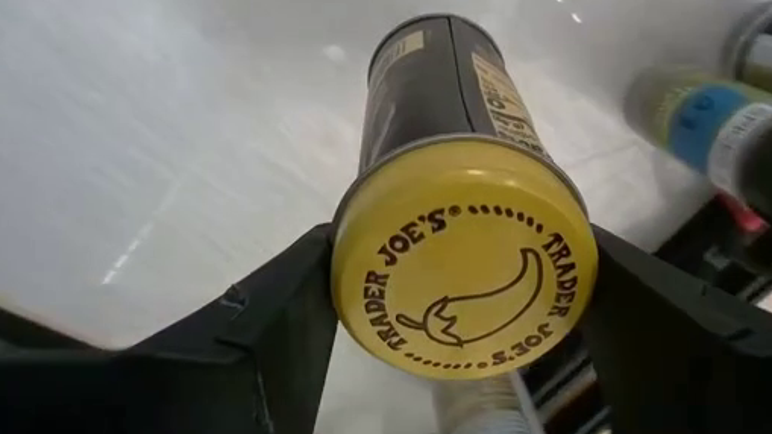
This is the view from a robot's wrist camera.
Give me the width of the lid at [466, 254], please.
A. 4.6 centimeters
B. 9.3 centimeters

A

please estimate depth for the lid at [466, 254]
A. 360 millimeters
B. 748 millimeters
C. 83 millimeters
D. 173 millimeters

C

